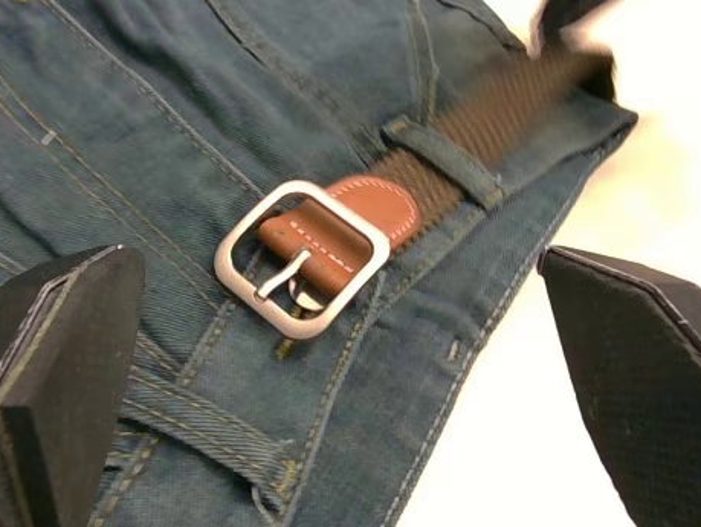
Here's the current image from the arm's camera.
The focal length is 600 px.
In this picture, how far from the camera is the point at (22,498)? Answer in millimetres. Roughly 61 mm.
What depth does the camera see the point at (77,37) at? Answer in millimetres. About 205 mm from the camera.
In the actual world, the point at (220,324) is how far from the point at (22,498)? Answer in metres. Approximately 0.12 m.
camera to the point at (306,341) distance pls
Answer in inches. The point at (306,341) sits about 7 in away.
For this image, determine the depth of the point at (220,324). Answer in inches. Approximately 7 in.
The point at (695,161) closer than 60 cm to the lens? Yep.
